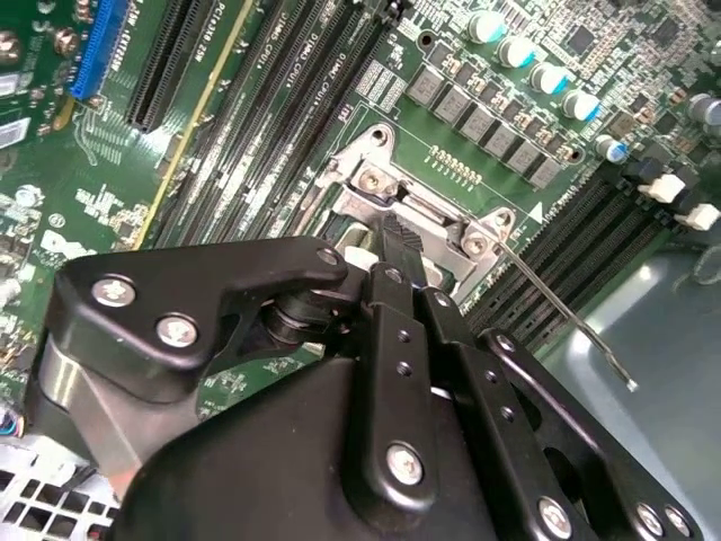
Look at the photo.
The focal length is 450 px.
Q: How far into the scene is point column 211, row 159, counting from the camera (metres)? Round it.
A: Estimated at 0.15 m.
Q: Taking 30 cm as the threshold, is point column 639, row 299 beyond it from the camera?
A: No.
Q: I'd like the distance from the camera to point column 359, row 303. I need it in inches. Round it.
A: It's roughly 5 in from the lens.
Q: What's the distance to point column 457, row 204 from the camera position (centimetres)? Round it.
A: 16 cm.
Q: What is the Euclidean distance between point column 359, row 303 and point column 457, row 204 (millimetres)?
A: roughly 68 mm
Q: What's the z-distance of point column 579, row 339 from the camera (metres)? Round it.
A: Maybe 0.19 m.
